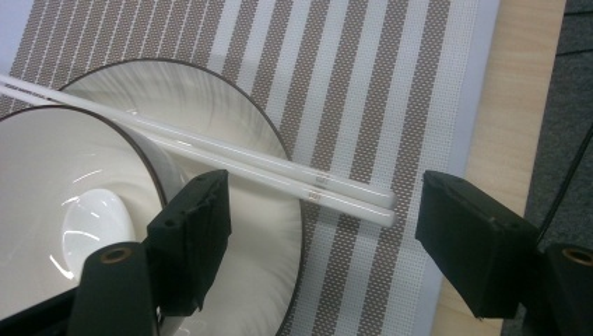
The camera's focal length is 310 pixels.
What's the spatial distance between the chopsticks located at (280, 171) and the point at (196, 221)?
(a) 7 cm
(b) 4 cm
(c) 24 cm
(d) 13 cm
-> a
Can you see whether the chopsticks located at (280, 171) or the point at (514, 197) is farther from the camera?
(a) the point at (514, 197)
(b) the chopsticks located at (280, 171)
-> a
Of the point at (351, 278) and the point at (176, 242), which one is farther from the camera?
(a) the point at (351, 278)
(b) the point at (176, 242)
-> a
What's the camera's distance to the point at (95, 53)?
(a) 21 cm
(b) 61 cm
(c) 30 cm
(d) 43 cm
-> a
